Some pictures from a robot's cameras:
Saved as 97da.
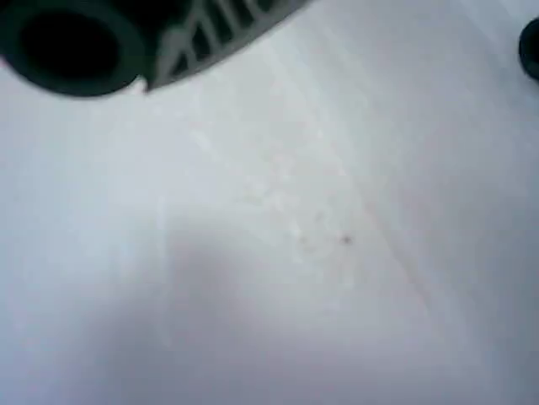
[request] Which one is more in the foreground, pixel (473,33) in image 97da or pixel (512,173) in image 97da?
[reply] pixel (473,33) in image 97da
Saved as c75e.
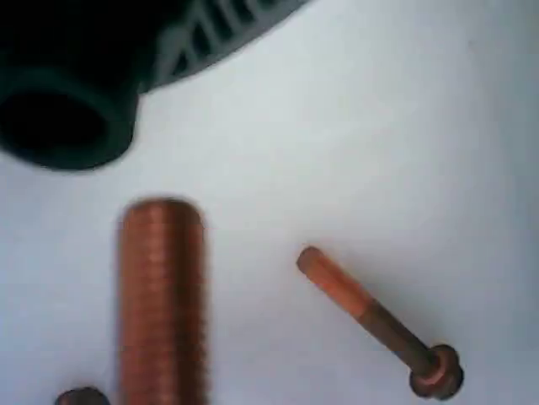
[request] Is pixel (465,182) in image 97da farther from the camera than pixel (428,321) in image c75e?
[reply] no
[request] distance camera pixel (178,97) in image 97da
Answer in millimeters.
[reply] 162 mm
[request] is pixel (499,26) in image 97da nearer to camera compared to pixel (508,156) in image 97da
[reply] yes
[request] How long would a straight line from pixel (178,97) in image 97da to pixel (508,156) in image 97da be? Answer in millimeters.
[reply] 145 mm
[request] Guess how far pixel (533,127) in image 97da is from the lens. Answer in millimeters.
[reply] 161 mm
